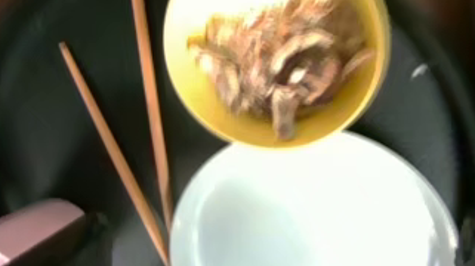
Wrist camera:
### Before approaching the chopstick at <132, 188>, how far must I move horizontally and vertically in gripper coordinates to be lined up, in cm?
10.5 to the left and 14.7 down

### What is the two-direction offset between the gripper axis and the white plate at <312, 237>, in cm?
2.0 to the right and 16.6 down

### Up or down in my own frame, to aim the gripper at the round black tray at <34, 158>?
down

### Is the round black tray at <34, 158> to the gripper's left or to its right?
left

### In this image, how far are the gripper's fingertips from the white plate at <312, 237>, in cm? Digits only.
23.9

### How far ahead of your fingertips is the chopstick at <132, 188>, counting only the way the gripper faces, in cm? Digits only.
19.6

